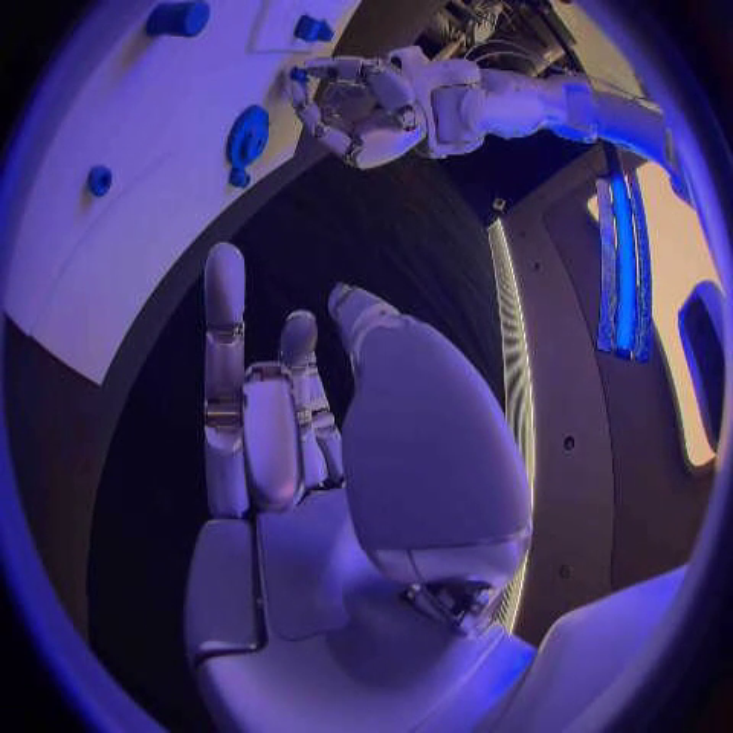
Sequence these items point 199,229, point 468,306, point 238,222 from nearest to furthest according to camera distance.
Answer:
1. point 199,229
2. point 238,222
3. point 468,306

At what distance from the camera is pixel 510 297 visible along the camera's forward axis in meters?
1.942

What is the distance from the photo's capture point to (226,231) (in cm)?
25.2

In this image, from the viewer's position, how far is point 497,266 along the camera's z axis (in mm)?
2239

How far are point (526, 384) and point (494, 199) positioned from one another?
2.175 meters

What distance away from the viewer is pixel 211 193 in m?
0.159

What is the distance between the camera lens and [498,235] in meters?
2.301

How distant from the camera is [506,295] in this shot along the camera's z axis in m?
2.013

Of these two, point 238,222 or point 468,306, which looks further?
point 468,306

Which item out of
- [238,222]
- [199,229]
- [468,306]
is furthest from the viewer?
[468,306]

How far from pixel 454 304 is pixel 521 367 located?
3.121 feet

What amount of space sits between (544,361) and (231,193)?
2198mm

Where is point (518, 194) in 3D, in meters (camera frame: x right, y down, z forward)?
(2.217, -1.937, 1.982)

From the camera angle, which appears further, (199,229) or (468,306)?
(468,306)

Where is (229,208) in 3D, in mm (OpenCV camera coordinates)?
(-191, -184, 228)

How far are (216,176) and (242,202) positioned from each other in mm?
109

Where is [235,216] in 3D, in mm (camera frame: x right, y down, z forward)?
(-196, -188, 252)

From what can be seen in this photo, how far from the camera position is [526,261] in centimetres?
181.6

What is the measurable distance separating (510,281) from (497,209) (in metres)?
1.077

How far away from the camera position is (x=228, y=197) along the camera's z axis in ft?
0.637

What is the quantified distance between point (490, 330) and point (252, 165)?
7.126ft

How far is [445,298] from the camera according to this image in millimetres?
1367
